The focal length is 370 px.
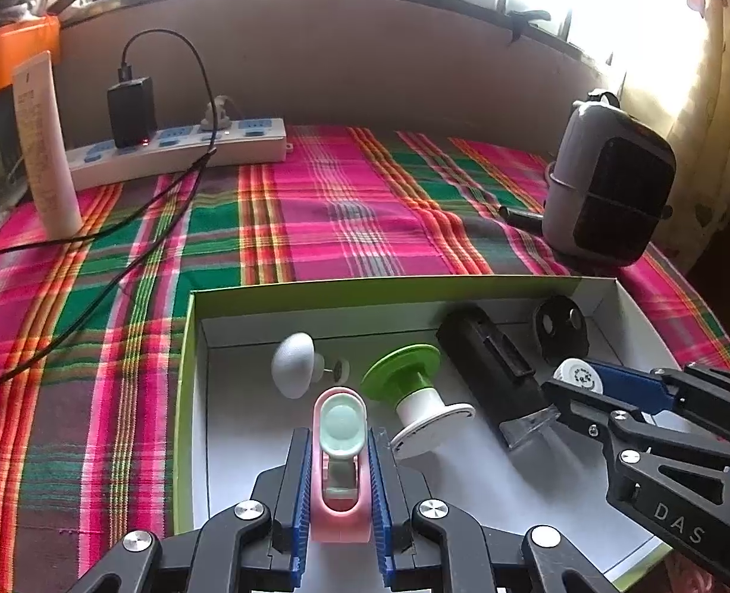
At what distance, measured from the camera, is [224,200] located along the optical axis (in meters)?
0.257

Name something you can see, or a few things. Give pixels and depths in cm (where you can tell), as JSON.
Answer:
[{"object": "grey knob", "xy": [296, 363], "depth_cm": 13.1}, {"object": "tube", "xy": [44, 143]}, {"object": "green spool", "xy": [407, 384], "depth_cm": 13.1}, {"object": "plaid cloth", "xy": [279, 209], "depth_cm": 25.3}, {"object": "shallow white tray", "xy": [201, 393]}, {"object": "pink clip", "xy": [338, 476], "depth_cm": 9.6}]

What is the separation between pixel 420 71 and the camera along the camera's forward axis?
0.466 metres

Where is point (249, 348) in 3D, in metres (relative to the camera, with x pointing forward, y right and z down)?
(0.158, -0.052, 0.023)

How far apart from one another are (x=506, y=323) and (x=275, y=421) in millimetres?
134

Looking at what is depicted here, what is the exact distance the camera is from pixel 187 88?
0.399 m

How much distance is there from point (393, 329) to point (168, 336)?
0.359 feet

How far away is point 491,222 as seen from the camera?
27.9 centimetres

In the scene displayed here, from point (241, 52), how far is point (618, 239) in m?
0.481

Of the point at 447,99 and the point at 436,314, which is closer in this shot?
the point at 436,314

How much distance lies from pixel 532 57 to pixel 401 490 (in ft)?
2.165

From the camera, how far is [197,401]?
120mm

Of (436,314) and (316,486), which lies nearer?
(316,486)

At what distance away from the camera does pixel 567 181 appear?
0.780ft

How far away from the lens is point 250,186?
0.278 meters

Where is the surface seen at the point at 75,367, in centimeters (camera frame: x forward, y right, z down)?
(13.5, -14.1, 3.0)

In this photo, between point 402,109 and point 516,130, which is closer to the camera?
point 402,109

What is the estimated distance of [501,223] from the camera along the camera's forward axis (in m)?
0.283
